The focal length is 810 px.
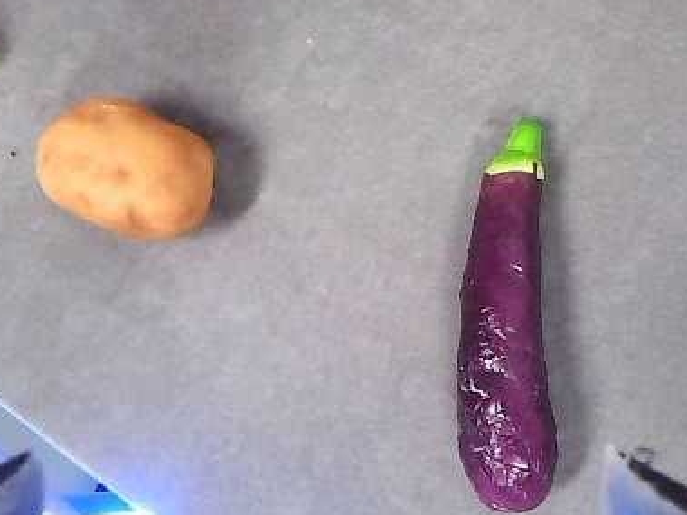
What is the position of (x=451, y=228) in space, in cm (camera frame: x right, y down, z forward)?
(5.1, -1.4, 38.7)

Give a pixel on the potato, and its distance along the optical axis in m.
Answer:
[123,170], 0.371 m

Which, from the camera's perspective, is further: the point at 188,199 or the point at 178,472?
the point at 178,472

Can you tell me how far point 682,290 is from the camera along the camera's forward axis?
358 mm

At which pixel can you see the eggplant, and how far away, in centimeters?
(508,337), 34.1 centimeters

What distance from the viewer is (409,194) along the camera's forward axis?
394 millimetres

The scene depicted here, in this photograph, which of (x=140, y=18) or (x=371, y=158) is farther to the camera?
(x=140, y=18)

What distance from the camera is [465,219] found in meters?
0.39

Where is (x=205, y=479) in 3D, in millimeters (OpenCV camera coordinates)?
(-69, 111, 401)

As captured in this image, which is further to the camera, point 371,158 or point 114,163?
point 371,158

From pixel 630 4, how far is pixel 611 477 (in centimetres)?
31.7

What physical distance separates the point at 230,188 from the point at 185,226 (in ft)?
0.13

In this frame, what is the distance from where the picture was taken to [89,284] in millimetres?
430

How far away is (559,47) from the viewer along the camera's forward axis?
1.263 feet

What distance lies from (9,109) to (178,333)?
16.1 cm

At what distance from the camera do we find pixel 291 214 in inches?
16.02

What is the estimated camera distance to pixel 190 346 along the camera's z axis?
412 millimetres

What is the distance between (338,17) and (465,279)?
150 mm

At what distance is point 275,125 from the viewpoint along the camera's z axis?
41.5 centimetres
